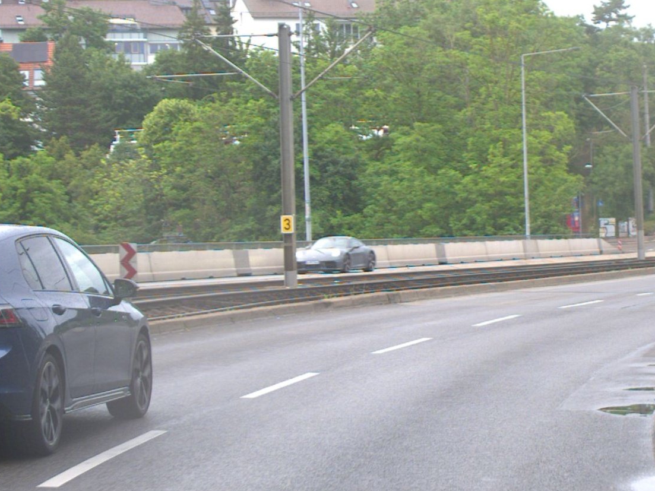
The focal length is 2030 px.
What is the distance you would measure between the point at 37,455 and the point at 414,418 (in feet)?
13.0

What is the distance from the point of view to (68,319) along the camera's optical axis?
12712 millimetres

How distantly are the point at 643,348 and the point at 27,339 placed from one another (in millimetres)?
12459

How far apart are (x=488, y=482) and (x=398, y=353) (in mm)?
11135

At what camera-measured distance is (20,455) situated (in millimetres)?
11868

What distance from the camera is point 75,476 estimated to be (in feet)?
38.5

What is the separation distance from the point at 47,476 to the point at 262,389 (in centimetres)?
645

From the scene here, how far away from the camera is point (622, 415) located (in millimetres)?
15623

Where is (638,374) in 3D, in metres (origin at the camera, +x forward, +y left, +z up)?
(19.47, -2.96, -1.23)

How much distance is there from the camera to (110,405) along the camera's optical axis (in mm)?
13824

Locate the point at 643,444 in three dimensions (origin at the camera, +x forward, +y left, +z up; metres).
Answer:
(13.62, -2.10, -1.31)

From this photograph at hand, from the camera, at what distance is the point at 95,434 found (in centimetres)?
1418

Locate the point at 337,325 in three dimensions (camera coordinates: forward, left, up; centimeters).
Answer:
(2821, -14, -111)

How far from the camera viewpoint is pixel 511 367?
2051 cm

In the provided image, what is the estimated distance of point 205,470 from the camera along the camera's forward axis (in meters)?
12.1

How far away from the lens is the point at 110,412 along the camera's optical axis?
14478 millimetres
